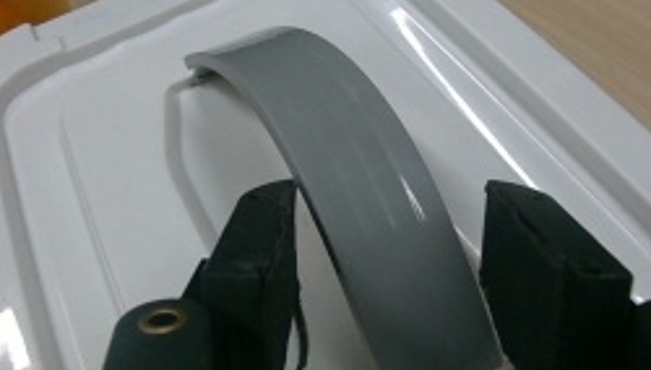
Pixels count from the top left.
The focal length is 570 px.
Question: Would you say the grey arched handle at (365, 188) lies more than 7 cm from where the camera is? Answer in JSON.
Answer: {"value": true}

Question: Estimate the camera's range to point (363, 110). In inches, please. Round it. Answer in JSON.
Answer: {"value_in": 5}

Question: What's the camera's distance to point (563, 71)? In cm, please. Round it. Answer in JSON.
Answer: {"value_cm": 21}

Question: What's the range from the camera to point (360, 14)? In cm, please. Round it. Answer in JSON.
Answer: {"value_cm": 24}

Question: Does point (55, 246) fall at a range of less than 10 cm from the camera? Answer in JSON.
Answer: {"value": false}

